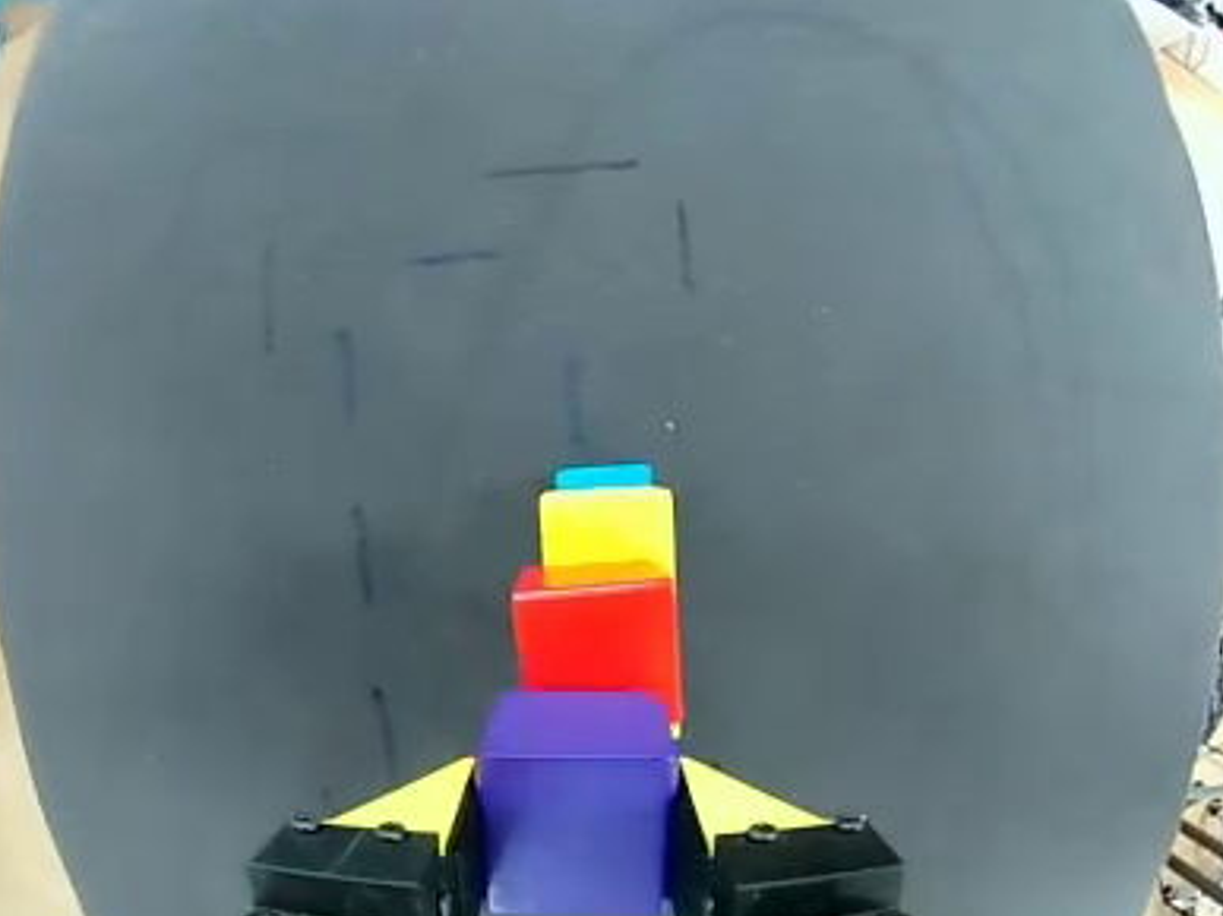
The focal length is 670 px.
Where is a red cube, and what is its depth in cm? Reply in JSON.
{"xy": [595, 626], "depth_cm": 12.5}
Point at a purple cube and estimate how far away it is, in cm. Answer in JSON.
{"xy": [576, 778], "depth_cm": 9.2}
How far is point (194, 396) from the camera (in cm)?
23.5
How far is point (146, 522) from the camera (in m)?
0.239
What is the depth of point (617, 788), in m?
0.092
